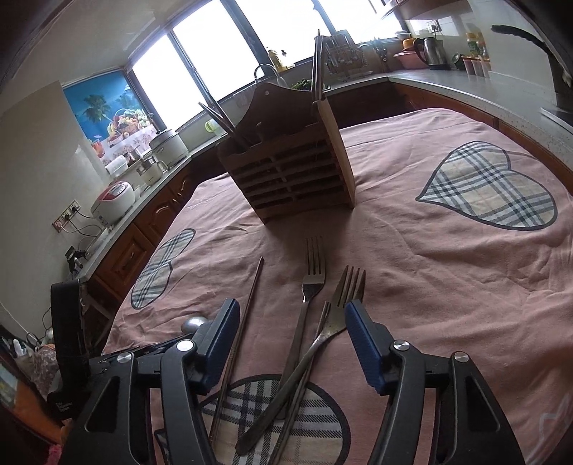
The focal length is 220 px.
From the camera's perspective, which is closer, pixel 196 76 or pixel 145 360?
pixel 145 360

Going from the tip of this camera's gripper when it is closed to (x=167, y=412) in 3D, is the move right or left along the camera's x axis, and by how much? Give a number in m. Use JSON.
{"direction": "left", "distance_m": 0.037}

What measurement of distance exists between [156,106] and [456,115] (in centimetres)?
271.0

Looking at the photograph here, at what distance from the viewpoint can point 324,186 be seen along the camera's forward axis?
0.264 meters

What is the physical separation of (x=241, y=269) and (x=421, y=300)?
0.210 m

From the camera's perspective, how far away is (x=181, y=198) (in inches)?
51.68

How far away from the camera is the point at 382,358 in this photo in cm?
6.9

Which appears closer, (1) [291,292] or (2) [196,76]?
(1) [291,292]

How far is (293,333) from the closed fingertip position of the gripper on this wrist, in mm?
66

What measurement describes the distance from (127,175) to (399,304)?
2.023m

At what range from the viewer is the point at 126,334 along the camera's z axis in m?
0.276

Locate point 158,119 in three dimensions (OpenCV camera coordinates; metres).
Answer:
(-1.501, -1.425, 1.850)

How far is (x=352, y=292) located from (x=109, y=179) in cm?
191.6

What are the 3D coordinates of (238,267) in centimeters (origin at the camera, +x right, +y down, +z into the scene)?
(-6.8, 2.9, 28.1)

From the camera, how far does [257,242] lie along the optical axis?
0.308m

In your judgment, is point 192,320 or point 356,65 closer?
point 192,320

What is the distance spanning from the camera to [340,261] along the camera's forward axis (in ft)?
0.716

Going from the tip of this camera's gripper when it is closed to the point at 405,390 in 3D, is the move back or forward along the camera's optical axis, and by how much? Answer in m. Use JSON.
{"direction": "back", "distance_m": 0.078}

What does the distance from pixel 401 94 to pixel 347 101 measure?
1.091ft

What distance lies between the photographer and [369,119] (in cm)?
109.6

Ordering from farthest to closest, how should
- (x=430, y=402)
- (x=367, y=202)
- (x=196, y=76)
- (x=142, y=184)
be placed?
1. (x=196, y=76)
2. (x=142, y=184)
3. (x=367, y=202)
4. (x=430, y=402)

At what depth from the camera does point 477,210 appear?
0.172 metres

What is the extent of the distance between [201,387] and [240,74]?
2.277m

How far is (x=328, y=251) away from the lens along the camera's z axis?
0.235 m

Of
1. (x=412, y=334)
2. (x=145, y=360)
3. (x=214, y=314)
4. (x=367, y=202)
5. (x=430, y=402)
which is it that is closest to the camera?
(x=145, y=360)

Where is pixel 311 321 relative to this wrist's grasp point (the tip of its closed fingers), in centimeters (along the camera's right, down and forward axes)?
(1.6, 3.0, 5.4)

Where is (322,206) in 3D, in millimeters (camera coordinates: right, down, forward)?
(42, -52, 287)
